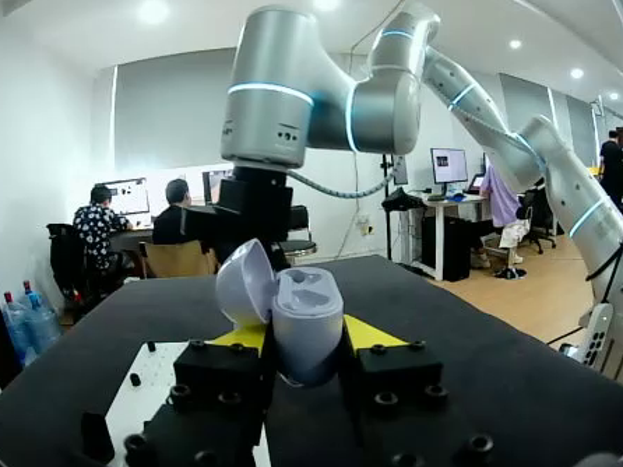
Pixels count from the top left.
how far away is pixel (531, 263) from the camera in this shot About 2.33 metres from the camera.
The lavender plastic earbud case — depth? It's roughly 0.10 metres from the lens.
